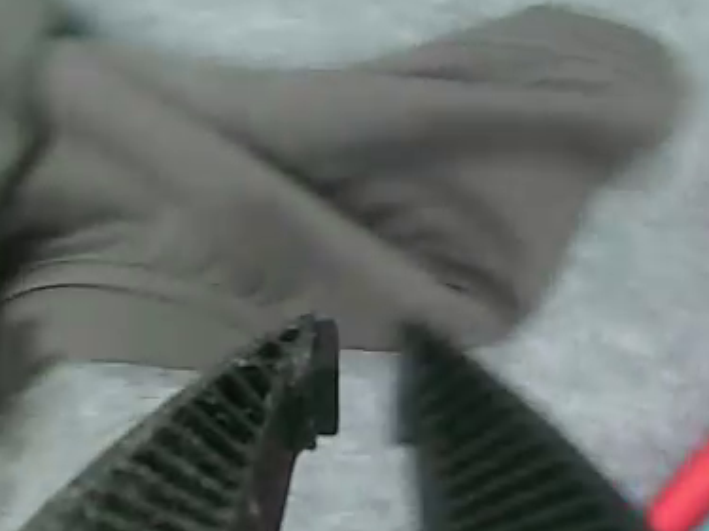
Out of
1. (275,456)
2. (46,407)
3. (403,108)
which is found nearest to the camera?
(275,456)

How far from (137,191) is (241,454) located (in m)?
0.122

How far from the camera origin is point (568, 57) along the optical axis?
21.0 centimetres

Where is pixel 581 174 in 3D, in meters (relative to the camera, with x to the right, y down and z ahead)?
(0.059, -0.023, 0.219)

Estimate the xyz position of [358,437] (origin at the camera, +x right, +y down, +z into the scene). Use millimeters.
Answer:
(1, 47, 235)

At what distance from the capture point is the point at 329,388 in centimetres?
13.0

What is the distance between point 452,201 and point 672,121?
2.35 inches

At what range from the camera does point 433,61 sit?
210 mm

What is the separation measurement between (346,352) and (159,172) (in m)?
0.065

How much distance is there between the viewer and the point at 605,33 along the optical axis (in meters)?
0.210

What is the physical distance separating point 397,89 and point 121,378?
103 millimetres

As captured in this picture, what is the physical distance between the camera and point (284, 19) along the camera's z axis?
0.210m

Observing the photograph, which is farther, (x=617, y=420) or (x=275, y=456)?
(x=617, y=420)

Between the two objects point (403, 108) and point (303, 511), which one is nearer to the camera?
point (403, 108)

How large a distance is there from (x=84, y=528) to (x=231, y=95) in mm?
136

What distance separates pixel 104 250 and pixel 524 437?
0.467ft

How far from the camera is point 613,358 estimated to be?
23.1 centimetres

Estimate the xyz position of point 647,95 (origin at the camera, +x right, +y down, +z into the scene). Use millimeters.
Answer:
(74, -43, 214)

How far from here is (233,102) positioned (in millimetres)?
208

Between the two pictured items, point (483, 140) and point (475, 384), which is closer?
point (475, 384)

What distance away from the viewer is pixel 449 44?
21.0cm

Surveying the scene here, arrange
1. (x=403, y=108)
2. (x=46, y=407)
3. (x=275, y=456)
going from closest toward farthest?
(x=275, y=456) → (x=403, y=108) → (x=46, y=407)

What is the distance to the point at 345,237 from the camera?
0.687 ft
